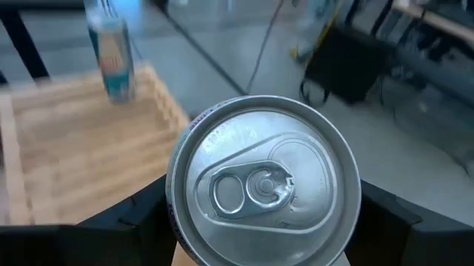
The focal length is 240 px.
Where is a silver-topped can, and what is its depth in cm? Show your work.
Location: (264, 182)
Opposite edges: (167, 181), (359, 181)
Apparent size = 359 − 167 = 192 px
True size ≈ 6.1 cm
Distance = focal length × true size / apparent size = 240 × 6.1 / 192 = 7.6 cm
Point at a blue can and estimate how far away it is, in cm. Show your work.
Location: (107, 26)
Opposite edges: (105, 16), (122, 102)
Apparent size = √((122 − 105)² + (102 − 16)²) = 88 px
True size ≈ 13.6 cm
Distance = focal length × true size / apparent size = 240 × 13.6 / 88 = 37.1 cm
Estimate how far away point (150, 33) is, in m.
2.603
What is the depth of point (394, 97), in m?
2.438
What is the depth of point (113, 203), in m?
0.304
